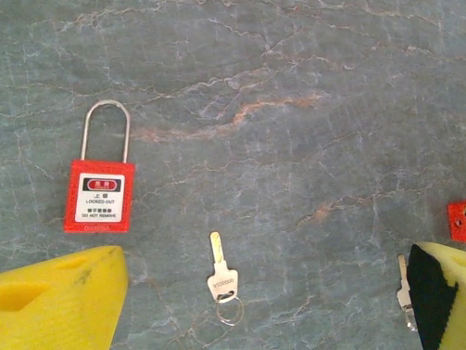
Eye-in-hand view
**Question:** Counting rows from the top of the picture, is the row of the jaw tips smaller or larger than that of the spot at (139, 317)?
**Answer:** The row number is smaller for the jaw tips.

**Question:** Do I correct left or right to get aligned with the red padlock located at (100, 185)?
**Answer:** I'm going with left.

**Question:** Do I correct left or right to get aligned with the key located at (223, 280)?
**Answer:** I'm going with left.

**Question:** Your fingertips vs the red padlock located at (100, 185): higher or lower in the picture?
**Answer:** In the picture, the fingertips appear lower than the red padlock located at (100, 185).

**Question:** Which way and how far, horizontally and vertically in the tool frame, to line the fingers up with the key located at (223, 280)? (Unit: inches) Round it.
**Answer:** Move the gripper 1 in left and 6 in down.

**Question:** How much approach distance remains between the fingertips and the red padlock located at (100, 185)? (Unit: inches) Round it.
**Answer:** Approximately 5 in.

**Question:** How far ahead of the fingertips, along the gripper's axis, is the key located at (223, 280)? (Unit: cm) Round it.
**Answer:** Something like 13 cm.

